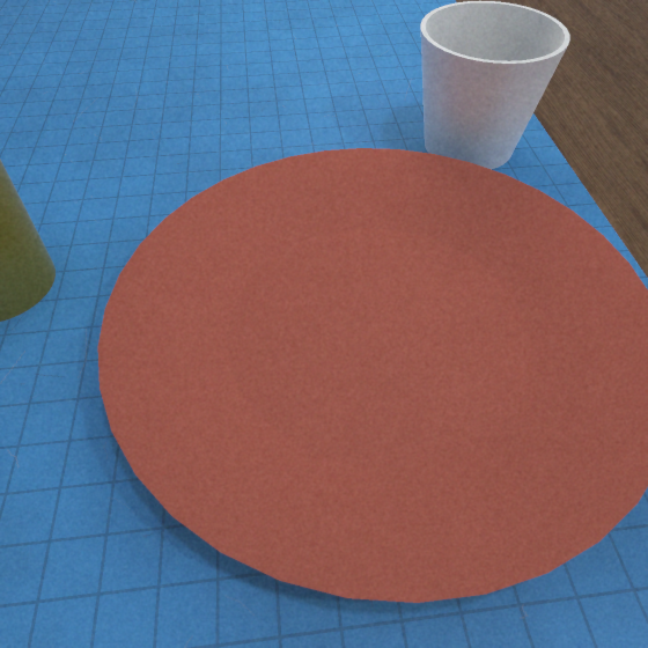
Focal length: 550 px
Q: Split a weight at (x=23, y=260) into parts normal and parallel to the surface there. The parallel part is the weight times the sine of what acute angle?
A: 89 degrees
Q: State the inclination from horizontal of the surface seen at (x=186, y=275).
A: 21 degrees
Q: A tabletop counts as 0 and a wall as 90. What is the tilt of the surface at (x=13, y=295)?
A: 89 degrees
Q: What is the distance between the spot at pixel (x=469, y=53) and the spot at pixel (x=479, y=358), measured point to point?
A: 229 mm
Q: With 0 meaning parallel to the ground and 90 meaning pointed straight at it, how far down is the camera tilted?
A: 50 degrees
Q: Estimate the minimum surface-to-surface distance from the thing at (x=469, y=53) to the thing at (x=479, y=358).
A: 20 mm
